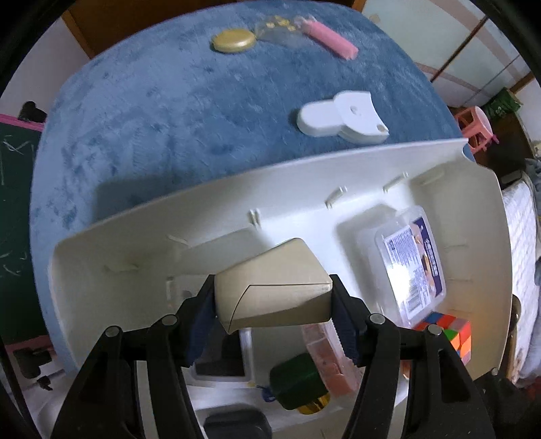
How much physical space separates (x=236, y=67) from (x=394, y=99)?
0.632ft

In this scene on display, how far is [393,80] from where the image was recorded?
19.5 cm

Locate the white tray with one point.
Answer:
[237, 182]

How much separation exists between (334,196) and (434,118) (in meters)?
0.225

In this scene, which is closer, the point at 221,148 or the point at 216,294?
the point at 216,294

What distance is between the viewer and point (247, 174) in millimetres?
75

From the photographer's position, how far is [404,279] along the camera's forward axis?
0.413ft

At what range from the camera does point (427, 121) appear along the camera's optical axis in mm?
189

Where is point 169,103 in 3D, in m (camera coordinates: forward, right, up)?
(0.171, -0.106, 0.129)

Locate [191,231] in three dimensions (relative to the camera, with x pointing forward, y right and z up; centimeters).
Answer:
(12.6, -5.1, -0.3)

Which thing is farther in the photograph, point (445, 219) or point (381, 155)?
point (445, 219)

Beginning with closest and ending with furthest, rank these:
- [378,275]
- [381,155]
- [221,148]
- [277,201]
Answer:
[381,155], [277,201], [378,275], [221,148]

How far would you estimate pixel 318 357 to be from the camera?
0.117 m

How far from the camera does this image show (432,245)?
0.130m

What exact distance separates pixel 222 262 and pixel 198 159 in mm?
89

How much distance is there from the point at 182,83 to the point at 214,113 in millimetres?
69

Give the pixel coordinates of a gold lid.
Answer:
(233,41)

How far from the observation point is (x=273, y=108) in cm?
17.5

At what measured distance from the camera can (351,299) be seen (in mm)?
86

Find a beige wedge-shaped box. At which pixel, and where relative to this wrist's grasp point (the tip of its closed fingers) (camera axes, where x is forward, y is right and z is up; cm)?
[271, 277], offset (-3.3, 0.0, 1.0)
